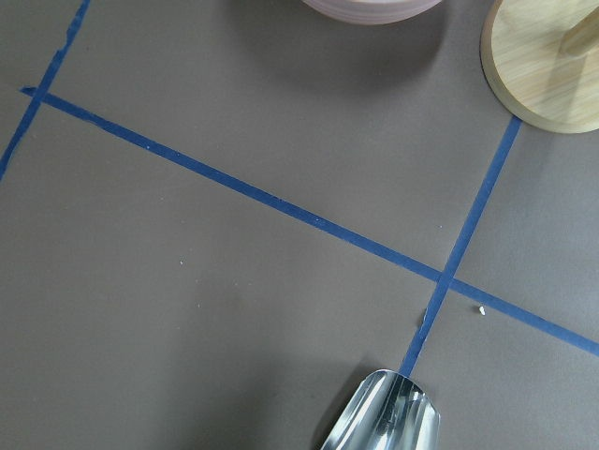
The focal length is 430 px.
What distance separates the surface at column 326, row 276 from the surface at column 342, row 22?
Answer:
About 9.0 inches.
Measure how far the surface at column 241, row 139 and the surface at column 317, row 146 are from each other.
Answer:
About 2.7 inches apart.
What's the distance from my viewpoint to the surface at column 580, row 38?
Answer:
13.9 inches from the camera.
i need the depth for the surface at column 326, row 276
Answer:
Roughly 14.8 inches.
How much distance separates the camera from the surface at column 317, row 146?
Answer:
The camera is 15.1 inches from the surface at column 317, row 146.
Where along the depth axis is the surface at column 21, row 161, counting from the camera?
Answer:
Looks like 15.2 inches.
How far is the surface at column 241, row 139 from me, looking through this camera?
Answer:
15.2 inches, roughly.
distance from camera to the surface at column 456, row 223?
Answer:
Its depth is about 14.8 inches.
